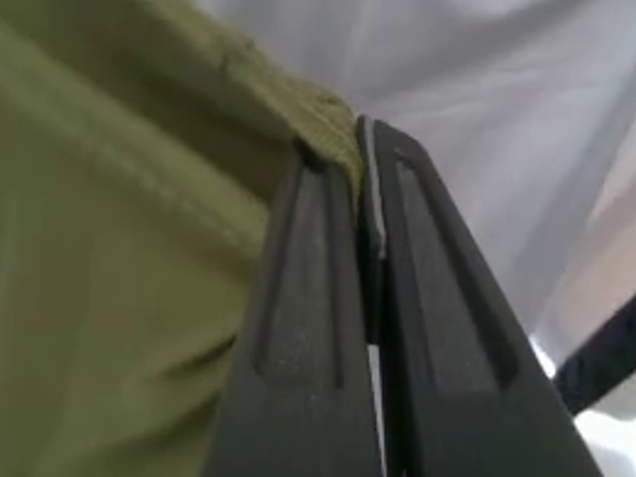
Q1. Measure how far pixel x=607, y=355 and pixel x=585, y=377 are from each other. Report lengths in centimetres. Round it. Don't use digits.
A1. three centimetres

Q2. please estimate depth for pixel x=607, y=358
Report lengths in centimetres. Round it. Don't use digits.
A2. fifty-six centimetres

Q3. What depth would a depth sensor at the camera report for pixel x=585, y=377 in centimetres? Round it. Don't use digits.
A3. fifty-seven centimetres

